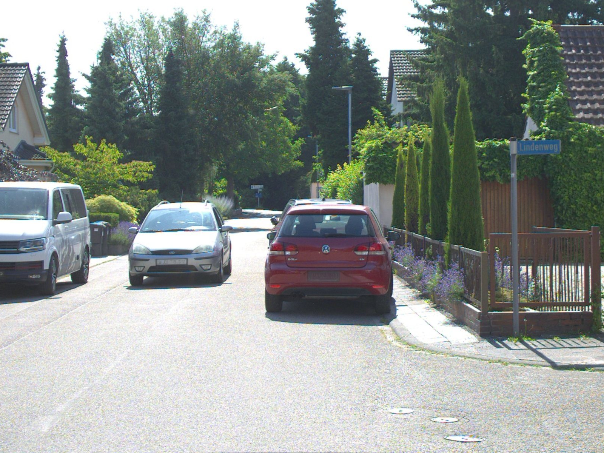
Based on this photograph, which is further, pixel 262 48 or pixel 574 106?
pixel 262 48

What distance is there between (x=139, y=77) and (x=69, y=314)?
1768 inches

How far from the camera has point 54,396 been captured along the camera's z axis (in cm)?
1036

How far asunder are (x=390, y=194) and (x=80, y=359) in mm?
17209

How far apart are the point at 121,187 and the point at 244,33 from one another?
2037 cm

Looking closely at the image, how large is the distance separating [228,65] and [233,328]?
50259mm

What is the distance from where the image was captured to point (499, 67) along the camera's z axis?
54.2m

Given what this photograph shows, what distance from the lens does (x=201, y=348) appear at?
13469 millimetres

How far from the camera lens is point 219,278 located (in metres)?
24.9

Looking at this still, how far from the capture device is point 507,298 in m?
14.9

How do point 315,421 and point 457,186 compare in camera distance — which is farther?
point 457,186

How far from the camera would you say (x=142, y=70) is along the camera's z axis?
2644 inches

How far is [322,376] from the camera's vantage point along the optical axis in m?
11.4

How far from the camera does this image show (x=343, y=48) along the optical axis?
227ft

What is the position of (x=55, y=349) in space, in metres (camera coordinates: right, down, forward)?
(-2.61, 1.30, 13.68)

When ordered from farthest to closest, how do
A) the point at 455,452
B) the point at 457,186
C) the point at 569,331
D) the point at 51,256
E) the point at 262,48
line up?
the point at 262,48 > the point at 51,256 > the point at 457,186 > the point at 569,331 > the point at 455,452

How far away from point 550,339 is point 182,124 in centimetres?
4987

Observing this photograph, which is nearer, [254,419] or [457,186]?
[254,419]

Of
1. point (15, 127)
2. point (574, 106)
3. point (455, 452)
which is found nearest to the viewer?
point (455, 452)

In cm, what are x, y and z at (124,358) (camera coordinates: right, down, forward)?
(-174, 129, 1269)

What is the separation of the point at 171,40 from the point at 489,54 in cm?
1840

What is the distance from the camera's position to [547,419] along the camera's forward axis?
30.2 feet

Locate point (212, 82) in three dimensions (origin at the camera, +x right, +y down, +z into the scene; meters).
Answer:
(-4.56, -7.32, 66.01)
